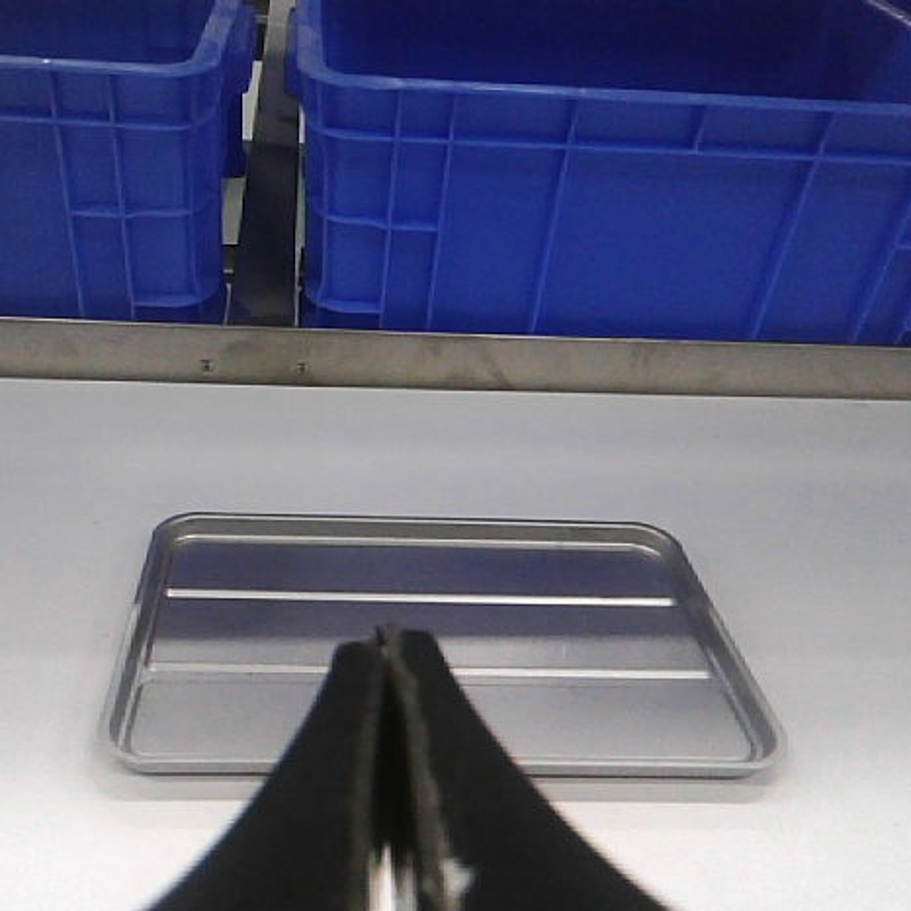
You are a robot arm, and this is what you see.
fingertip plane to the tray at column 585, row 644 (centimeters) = 24.2
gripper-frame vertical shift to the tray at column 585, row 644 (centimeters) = down 14.2
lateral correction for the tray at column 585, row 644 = right
